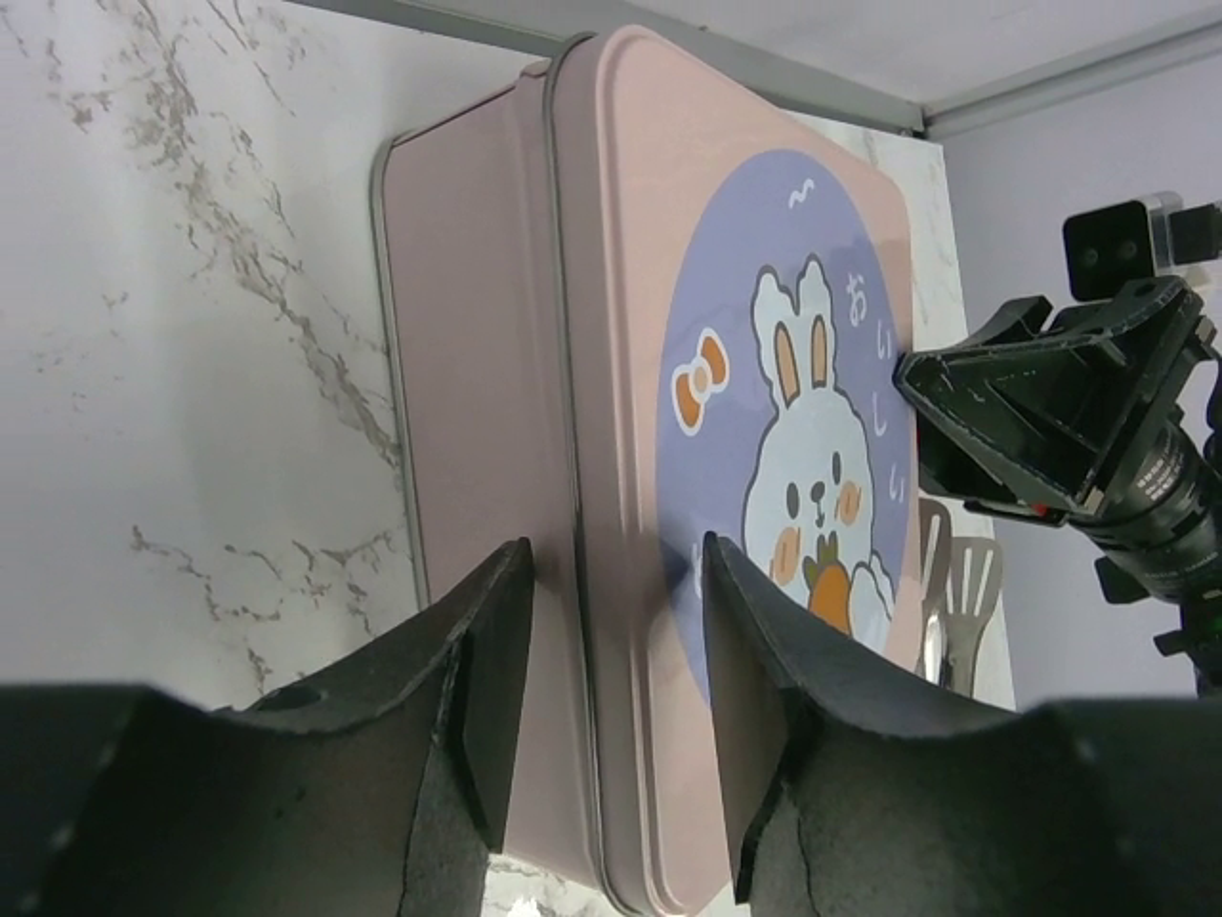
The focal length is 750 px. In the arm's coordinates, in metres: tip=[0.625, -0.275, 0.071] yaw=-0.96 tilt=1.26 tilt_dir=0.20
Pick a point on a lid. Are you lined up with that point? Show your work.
Lid: pixel (739, 272)
Spot straight below the gripper: (613, 555)
Offset right in the image ≈ 0.023 m
Offset up in the image ≈ 0.063 m
Image right, in the arm's axes = (cos(yaw), sin(yaw)) = (cos(-0.96), sin(-0.96)) = (0.574, -0.819)
Image up, in the arm's axes = (-sin(yaw), cos(yaw)) = (0.819, 0.574)
Move = offset right × image right + offset up × image up = 0.023 × (0.574, -0.819) + 0.063 × (0.819, 0.574) = (0.065, 0.017) m
Goal = tip + move = (0.625, -0.275) + (0.065, 0.017) = (0.690, -0.258) m
Distance to move = √(0.065² + 0.017²) = 0.067 m
Lined up (within 0.02 m)? 0.067 ≥ 0.02, so no
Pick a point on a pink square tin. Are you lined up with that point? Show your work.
Pink square tin: pixel (646, 281)
Spot straight below the gripper: (613, 555)
Offset right in the image ≈ -0.011 m, ignoring height (the point only appears right of the landing spot because of the viewpoint)
Offset up in the image ≈ 0.049 m
Image right, in the arm's axes = (cos(yaw), sin(yaw)) = (cos(-0.96), sin(-0.96)) = (0.574, -0.819)
Image up, in the arm's axes = (-sin(yaw), cos(yaw)) = (0.819, 0.574)
Move = offset right × image right + offset up × image up = -0.011 × (0.574, -0.819) + 0.049 × (0.819, 0.574) = (0.034, 0.037) m
Goal = tip + move = (0.625, -0.275) + (0.034, 0.037) = (0.659, -0.238) m
Distance to move = √(0.034² + 0.037²) = 0.050 m
Lined up (within 0.02 m)? 0.050 ≥ 0.02, so no
